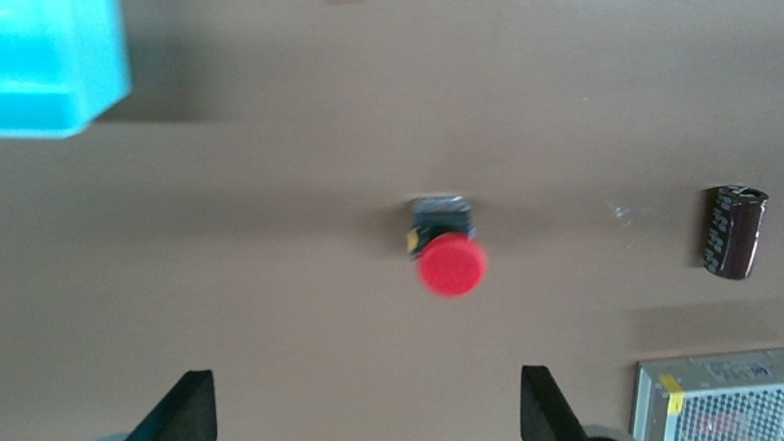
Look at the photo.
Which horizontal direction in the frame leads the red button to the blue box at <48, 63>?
left
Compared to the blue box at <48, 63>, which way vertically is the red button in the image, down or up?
down
